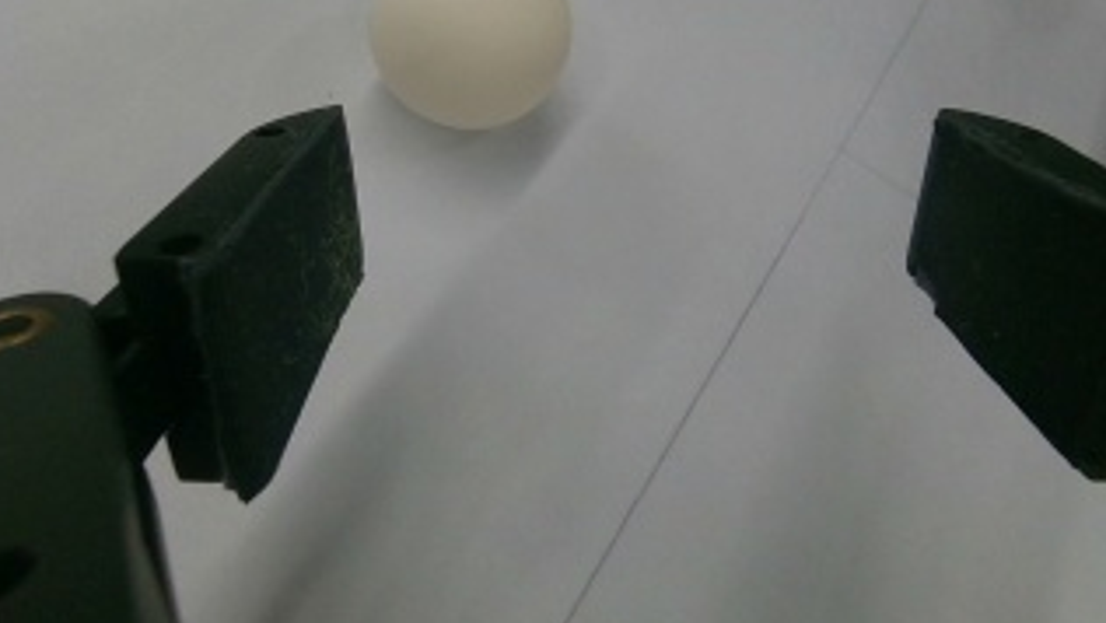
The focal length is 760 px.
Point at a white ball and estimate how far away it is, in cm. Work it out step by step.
Position in the image: (470, 19)
Endpoints: (372, 26), (568, 26)
Size in pixels = 568 − 372 = 196 px
Physical size ≈ 3.7 cm
Depth = focal length × physical size ÷ size in pixels = 760 × 3.7 ÷ 196 = 14.3 cm
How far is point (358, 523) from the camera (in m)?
0.123
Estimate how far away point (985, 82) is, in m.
0.209
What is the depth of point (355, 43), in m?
0.168
